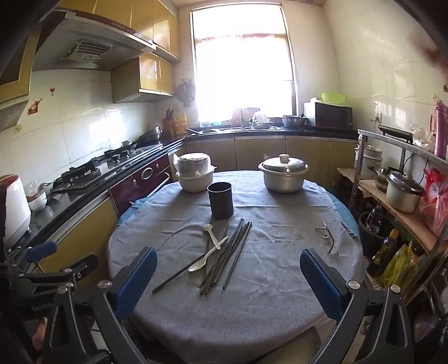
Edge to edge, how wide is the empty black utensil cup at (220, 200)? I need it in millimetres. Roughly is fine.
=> Around 74 mm
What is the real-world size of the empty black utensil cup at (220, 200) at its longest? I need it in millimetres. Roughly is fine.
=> Around 127 mm
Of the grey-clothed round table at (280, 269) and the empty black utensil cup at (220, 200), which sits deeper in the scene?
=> The empty black utensil cup
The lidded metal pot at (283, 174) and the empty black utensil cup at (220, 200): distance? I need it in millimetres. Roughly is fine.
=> Around 273 mm
